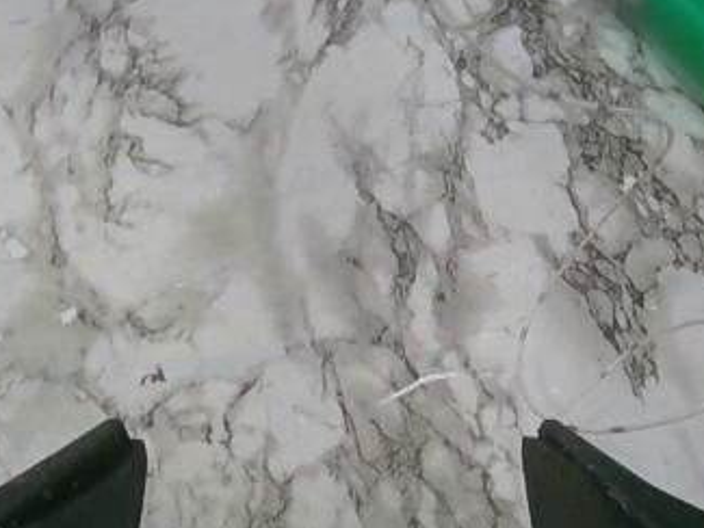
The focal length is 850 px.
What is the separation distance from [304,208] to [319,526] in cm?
13.0

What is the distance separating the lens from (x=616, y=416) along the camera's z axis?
0.282 m

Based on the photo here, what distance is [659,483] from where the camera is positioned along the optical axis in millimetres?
269

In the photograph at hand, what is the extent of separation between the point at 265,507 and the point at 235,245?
0.352ft

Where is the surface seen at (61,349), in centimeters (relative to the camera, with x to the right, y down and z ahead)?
(-10.8, 3.2, 31.5)

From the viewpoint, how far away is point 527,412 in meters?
0.286

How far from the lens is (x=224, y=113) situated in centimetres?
37.5

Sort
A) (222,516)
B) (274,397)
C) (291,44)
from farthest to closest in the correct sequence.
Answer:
(291,44), (274,397), (222,516)

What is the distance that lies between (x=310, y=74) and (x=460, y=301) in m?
0.134

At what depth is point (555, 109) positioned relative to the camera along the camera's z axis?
1.185ft

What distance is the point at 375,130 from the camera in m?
0.362

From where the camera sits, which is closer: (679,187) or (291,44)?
(679,187)

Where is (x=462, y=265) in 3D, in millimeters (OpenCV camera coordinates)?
(42, 1, 321)

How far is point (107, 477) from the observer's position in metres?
0.129

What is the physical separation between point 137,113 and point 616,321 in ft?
0.725

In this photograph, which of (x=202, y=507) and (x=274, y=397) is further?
(x=274, y=397)

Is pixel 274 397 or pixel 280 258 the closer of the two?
pixel 274 397

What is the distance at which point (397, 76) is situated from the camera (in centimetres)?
37.9

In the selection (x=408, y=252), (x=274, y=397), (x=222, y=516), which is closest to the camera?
(x=222, y=516)

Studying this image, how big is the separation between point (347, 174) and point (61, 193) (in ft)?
0.392

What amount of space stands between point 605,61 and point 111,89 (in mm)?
219

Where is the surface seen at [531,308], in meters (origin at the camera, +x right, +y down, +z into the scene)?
(0.065, 0.016, 0.309)

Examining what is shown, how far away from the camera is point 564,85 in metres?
0.369
